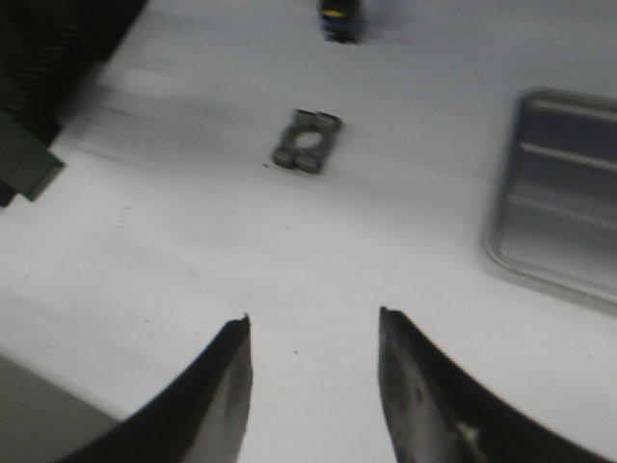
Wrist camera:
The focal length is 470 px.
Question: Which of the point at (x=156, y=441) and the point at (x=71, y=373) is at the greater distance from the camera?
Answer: The point at (x=71, y=373)

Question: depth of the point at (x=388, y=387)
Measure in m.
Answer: 0.106 m

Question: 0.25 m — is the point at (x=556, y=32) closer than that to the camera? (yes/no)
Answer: No

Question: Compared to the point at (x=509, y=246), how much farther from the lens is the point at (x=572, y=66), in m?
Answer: 0.059 m

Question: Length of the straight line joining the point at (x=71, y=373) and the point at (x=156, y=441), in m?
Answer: 0.319 m

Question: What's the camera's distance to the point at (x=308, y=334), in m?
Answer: 0.321 m

